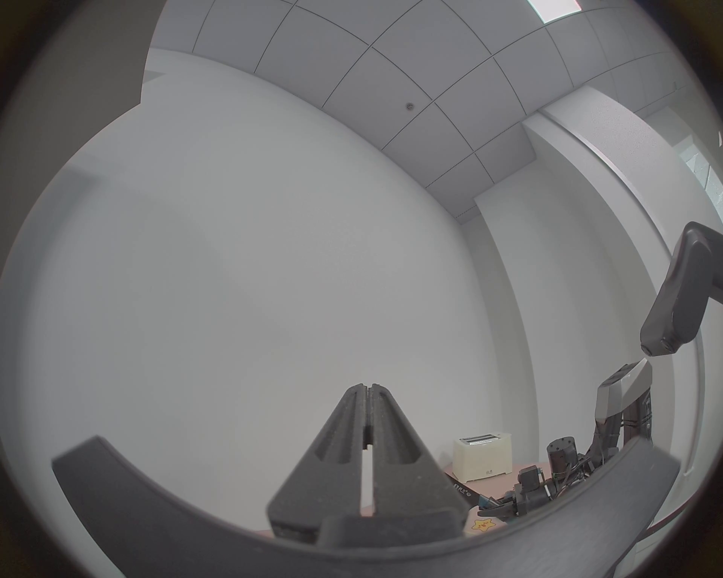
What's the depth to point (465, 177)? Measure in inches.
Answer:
Around 59.2 inches
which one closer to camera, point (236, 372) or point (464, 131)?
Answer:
Point (236, 372)
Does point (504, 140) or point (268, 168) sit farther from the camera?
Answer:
Point (504, 140)
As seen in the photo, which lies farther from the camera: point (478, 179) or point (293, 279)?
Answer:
Point (478, 179)
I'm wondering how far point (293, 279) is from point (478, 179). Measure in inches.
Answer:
Around 73.8 inches
